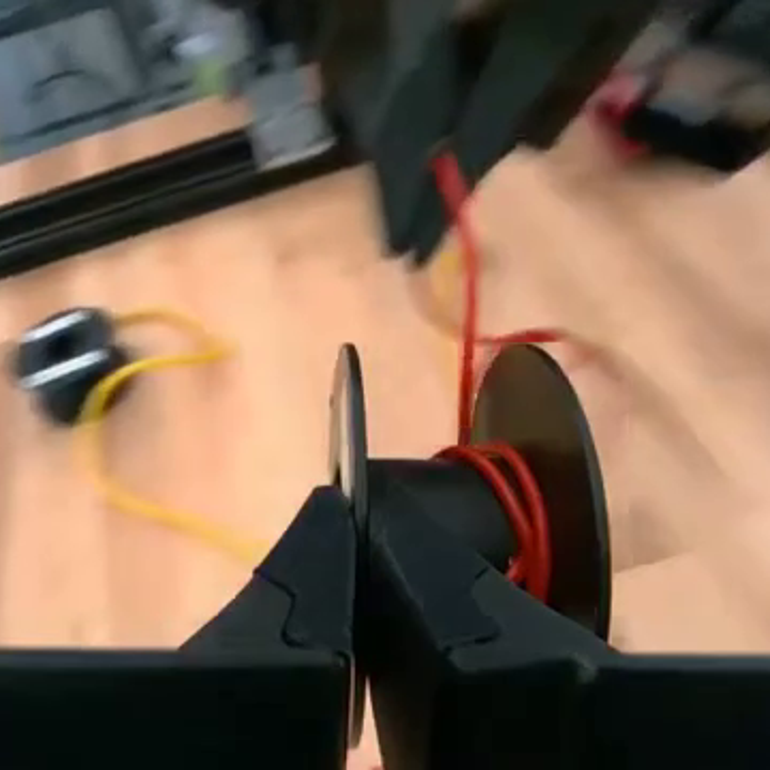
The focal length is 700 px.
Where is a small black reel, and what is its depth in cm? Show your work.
Position in the image: (69, 353)
Edges: (34, 393), (108, 319)
Size in pixels = sqrt((108 - 34)**2 + (393 - 319)**2) = 105 px
Physical size ~ 6.2 cm
Distance = focal length * physical size / size in pixels = 700 * 6.2 / 105 = 41.3 cm
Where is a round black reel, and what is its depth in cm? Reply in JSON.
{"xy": [516, 398], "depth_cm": 13.3}
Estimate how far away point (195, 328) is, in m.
0.449
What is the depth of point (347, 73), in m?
0.181
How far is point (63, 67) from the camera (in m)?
2.189
